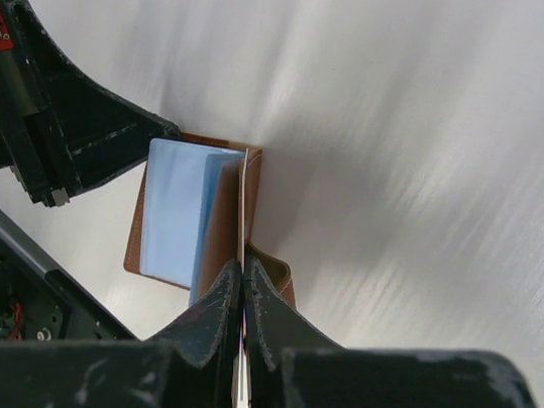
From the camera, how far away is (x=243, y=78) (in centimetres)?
25.0

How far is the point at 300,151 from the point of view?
23.5 cm

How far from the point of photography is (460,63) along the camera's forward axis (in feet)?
0.630

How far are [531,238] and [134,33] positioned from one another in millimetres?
284

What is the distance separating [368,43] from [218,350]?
190mm

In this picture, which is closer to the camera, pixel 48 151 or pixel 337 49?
pixel 48 151

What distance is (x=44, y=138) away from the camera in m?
0.196

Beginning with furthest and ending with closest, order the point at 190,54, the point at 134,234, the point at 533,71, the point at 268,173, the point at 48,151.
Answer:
1. the point at 134,234
2. the point at 190,54
3. the point at 268,173
4. the point at 48,151
5. the point at 533,71

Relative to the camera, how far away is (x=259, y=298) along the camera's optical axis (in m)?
0.102

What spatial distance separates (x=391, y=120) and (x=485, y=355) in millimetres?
188

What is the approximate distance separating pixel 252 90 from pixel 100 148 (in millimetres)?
98

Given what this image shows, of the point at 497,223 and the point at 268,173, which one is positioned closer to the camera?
the point at 497,223

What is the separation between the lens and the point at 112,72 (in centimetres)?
30.7

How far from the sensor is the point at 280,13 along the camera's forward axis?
0.235 m

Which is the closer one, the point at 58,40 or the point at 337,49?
the point at 337,49

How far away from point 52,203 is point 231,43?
14.4cm

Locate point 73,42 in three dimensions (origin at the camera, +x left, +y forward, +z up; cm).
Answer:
(16.8, 32.7, 13.6)

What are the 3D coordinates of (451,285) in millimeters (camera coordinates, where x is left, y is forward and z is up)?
(-90, 200, -41)

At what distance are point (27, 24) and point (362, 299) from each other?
219mm

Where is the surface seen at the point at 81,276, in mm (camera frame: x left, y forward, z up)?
(172, 345, -65)

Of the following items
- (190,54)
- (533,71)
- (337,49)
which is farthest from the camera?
(190,54)

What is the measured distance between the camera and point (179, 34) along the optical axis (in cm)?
27.2

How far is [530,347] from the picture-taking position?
18.6cm
